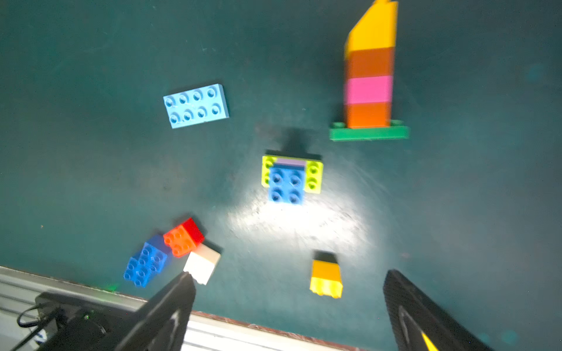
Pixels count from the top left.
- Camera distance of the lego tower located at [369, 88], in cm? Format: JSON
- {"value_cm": 16.3}
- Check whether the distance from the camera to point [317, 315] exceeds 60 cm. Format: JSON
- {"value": false}
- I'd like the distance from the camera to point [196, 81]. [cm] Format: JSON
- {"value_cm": 21.3}
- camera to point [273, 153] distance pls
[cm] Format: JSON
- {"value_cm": 22.0}
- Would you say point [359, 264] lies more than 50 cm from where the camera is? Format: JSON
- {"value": false}
